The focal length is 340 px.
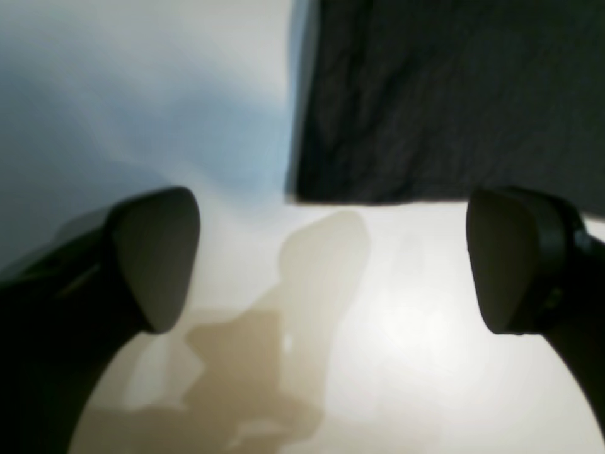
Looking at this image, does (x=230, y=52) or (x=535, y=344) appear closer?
(x=230, y=52)

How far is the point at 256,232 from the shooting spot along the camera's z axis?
5.03 inches

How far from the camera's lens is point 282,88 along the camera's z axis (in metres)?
0.13

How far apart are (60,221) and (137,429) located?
0.07m

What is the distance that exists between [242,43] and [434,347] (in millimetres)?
148

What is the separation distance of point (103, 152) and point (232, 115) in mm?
42

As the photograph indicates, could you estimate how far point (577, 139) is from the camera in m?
0.19

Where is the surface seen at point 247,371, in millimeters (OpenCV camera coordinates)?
(-20, 53, 128)

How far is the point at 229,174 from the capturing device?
0.12 m

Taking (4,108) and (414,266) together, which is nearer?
(4,108)

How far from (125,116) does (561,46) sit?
0.23 meters

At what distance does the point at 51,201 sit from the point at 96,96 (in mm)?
35

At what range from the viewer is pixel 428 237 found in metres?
0.15

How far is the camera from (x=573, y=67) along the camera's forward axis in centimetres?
18.5

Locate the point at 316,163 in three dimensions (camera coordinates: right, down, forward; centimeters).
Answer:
(0.6, -2.5, 13.4)

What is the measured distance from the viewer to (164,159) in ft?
0.39

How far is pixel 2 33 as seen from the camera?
10.6 cm

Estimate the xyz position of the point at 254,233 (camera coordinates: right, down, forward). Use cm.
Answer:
(-1.7, 0.2, 12.8)

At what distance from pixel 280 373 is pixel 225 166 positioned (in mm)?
80

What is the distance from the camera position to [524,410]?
17.1 centimetres
